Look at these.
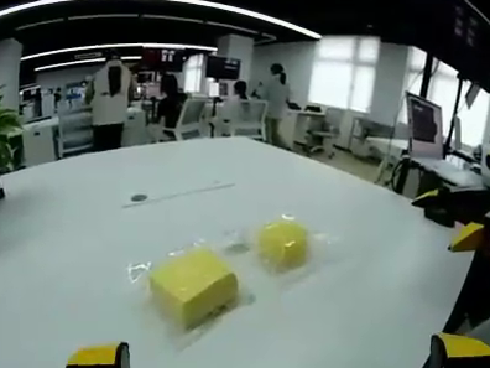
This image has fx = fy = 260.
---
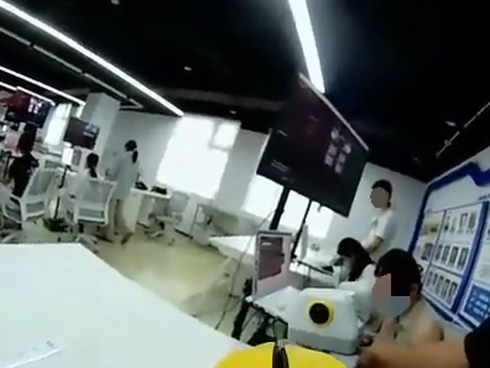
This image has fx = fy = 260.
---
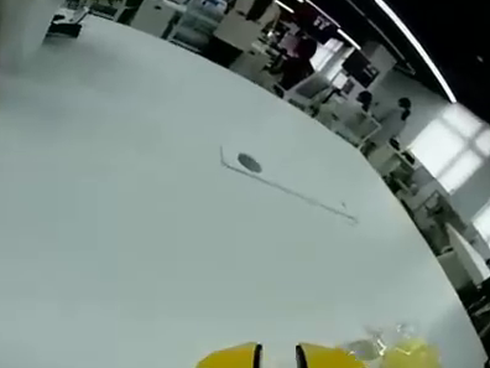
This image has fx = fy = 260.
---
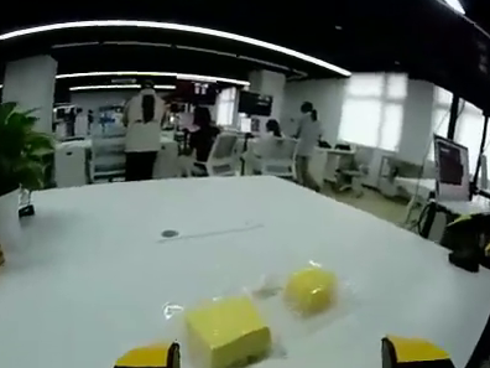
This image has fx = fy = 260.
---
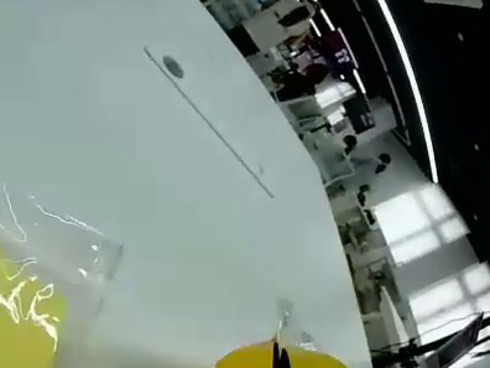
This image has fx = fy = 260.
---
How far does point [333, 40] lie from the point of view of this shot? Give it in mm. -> 2730mm
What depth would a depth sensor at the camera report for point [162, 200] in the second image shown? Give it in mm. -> 4783mm
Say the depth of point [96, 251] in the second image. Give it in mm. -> 2798mm
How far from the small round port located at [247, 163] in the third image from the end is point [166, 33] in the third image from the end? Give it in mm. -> 2750mm
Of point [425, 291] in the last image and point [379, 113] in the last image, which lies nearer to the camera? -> point [425, 291] in the last image
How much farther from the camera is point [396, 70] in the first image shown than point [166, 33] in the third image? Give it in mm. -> 1648mm
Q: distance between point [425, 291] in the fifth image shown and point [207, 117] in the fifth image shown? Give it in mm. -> 4838mm
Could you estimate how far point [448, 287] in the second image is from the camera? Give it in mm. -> 1865mm
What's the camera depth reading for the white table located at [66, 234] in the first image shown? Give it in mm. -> 408mm
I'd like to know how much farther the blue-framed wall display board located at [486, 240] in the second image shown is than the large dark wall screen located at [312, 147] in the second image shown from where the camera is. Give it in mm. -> 617mm
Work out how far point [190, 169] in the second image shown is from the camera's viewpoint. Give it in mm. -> 5462mm
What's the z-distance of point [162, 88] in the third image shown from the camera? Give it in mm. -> 439mm
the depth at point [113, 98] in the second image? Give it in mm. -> 5856mm
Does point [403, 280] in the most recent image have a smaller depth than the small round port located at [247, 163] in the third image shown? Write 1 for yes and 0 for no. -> 0
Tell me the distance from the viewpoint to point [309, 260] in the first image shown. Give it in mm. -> 391mm
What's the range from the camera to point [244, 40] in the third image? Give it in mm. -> 2357mm
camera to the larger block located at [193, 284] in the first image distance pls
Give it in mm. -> 270mm
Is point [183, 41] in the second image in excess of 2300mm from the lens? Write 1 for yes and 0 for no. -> 1
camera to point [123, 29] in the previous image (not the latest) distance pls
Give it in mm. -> 3887mm
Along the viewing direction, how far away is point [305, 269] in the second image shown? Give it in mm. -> 1667mm
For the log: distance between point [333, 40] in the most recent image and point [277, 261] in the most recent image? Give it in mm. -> 3207mm
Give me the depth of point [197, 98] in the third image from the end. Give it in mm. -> 489mm
